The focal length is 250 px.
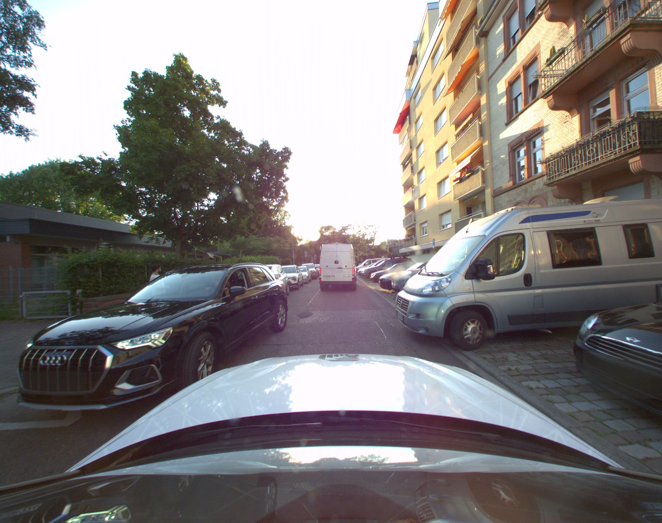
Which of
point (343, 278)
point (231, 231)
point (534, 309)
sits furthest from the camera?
point (231, 231)

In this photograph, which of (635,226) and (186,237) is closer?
(635,226)

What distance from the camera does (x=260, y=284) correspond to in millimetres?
4979

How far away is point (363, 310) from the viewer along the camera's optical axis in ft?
26.3

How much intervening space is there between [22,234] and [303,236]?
2394 inches

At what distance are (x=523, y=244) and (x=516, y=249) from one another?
0.50 m

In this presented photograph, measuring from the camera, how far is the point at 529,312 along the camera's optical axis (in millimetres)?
4278

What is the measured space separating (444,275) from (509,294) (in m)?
1.09

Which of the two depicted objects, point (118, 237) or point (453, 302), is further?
point (118, 237)

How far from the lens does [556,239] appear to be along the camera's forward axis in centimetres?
512

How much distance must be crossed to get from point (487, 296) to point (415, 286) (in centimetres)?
121

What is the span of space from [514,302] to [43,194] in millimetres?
66521

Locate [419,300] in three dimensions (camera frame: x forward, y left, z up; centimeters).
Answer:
(454, -154, -74)

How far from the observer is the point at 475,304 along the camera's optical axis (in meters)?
4.54

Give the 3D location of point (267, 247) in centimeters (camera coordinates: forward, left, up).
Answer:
(3496, 964, 169)

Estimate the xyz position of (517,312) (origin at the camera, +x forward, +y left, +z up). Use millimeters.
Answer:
(4256, -3129, -888)

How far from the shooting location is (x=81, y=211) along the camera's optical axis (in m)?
50.4

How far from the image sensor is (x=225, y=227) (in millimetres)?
15407

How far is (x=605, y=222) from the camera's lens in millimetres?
4338

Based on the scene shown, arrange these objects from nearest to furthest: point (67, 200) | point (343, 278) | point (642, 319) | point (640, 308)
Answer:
1. point (642, 319)
2. point (640, 308)
3. point (343, 278)
4. point (67, 200)

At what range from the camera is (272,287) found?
551cm

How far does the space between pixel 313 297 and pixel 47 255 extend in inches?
556

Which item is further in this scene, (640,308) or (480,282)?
(480,282)
